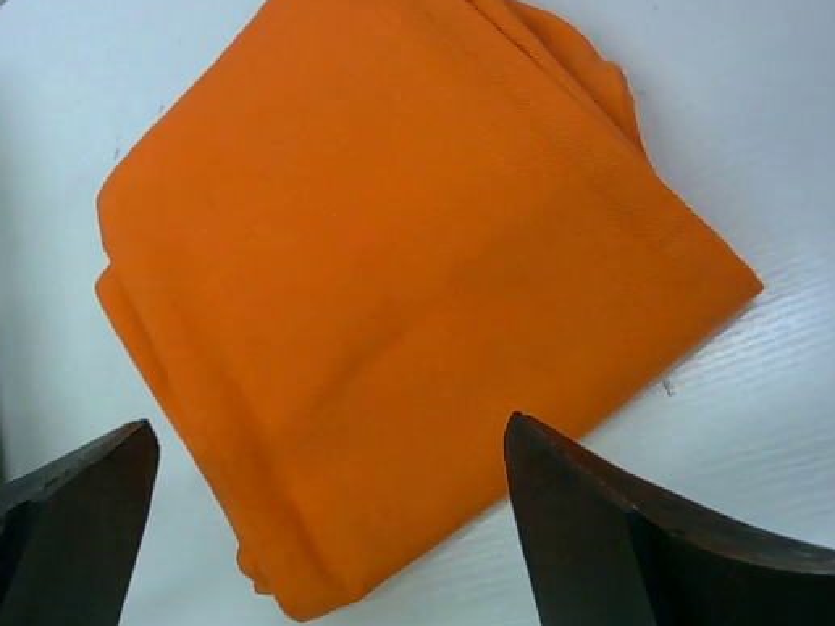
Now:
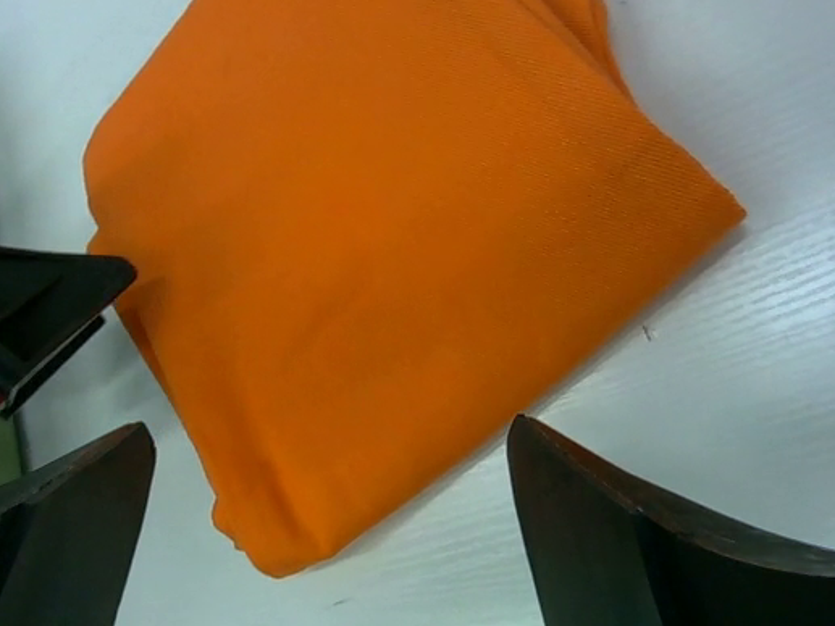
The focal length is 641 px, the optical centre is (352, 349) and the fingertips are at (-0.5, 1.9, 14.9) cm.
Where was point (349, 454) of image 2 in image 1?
[381, 498]
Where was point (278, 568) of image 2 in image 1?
[304, 612]
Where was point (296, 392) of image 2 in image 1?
[325, 436]
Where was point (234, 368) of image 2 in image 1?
[260, 411]
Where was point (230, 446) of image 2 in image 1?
[255, 488]
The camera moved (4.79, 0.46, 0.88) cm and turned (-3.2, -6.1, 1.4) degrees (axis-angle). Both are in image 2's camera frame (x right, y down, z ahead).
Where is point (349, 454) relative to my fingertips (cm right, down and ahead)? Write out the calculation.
In image 1: (381, 498)
Lens distortion: small
Corrected for the turn = (381, 498) rotated by (3.2, 6.1, -1.4) degrees = (452, 460)
Disparity in x = 452 − 349 = 103 px
Pixels from centre = 452 − 352 = 100 px
Depth = (focal length × move right − pixels from centre × move ahead) / disparity = (641 × 4.79 − 100 × 0.88) / 103 = (3070.39 − 88) / 103 = 2982.39 / 103 = 29.0 cm
Right of the camera = (x − centre x) × depth / focal length = (349 − 352) × 29.0 / 641 = -0.1 cm
Down from the camera = (y − centre y) × depth / focal length = (454 − 349) × 29.0 / 641 = 4.8 cm
From the fingertips = (right, down, depth) − fingertips = (-0.1, 4.8, 29.0) − (-0.5, 1.9, 14.9) = (0.4, 2.9, 14.1) cm
Between the fingers? no
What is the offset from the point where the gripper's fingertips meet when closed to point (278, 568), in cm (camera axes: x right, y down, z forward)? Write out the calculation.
In image 1: (304, 612)
Lens distortion: small
Corrected for the turn = (304, 612) rotated by (3.2, 6.1, -1.4) degrees = (379, 571)
Disparity in x = 379 − 278 = 101 px
Pixels from centre = 379 − 352 = 27 px
Depth = (focal length × move right − pixels from centre × move ahead) / disparity = (641 × 4.79 − 27 × 0.88) / 101 = (3070.39 − 23.76) / 101 = 3046.63 / 101 = 30.2 cm
Right of the camera = (x − centre x) × depth / focal length = (278 − 352) × 30.2 / 641 = -3.5 cm
Down from the camera = (y − centre y) × depth / focal length = (568 − 349) × 30.2 / 641 = 10.3 cm
From the fingertips = (right, down, depth) − fingertips = (-3.5, 10.3, 30.2) − (-0.5, 1.9, 14.9) = (-3.0, 8.4, 15.3) cm
Between the fingers? no
